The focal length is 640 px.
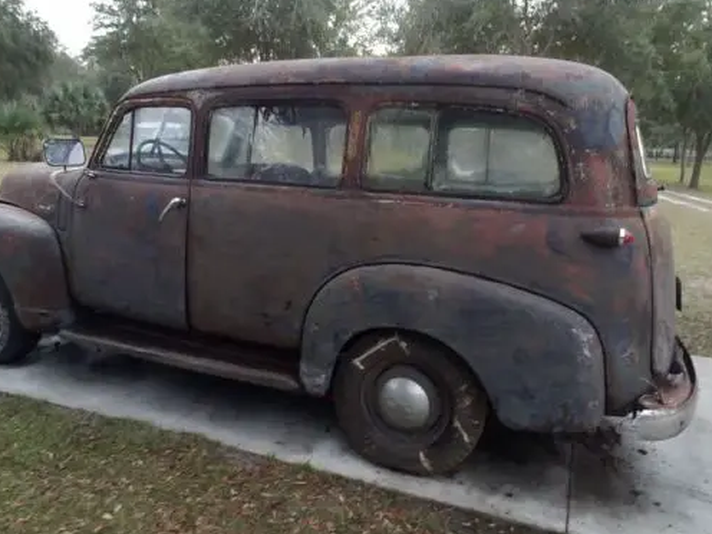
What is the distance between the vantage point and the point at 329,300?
314 cm

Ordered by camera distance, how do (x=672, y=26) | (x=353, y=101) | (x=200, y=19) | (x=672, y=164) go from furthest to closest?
1. (x=672, y=164)
2. (x=672, y=26)
3. (x=200, y=19)
4. (x=353, y=101)

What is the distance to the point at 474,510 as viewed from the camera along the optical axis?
114 inches

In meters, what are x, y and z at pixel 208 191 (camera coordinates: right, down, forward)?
(-0.82, -0.42, 3.53)

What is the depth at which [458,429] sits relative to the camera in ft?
10.0

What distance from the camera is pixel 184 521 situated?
8.89ft

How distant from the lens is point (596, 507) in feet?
9.72

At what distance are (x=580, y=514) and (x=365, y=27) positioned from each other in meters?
18.1

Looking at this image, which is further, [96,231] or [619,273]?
[96,231]

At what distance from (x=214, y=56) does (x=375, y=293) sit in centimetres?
1634

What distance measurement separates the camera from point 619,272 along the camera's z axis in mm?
2689

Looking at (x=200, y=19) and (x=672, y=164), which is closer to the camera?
(x=200, y=19)

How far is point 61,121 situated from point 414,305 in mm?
35458

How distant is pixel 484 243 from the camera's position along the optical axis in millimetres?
2856

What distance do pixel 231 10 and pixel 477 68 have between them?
14.9 metres

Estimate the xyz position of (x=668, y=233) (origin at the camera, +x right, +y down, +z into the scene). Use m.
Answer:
(1.54, -0.17, 3.16)

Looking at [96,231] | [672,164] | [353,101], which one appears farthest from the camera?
[672,164]

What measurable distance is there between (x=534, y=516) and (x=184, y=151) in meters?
2.65

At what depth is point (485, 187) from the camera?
2917 millimetres

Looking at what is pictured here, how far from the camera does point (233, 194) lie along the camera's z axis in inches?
136

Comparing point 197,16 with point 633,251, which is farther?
point 197,16

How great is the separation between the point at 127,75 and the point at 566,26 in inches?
1431

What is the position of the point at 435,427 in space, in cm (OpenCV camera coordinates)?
(39, 78, 312)
